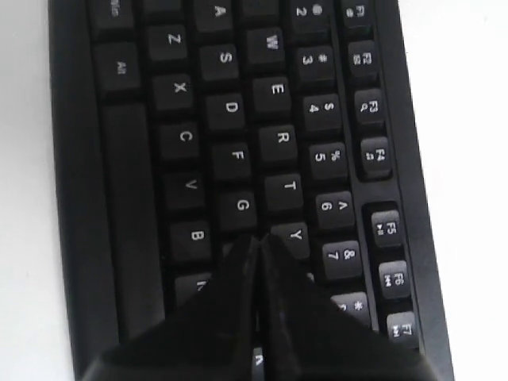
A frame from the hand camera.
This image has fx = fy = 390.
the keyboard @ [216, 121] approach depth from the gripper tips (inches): 2
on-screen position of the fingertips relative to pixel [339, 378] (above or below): above
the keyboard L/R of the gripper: left
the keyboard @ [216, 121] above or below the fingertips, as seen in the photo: above
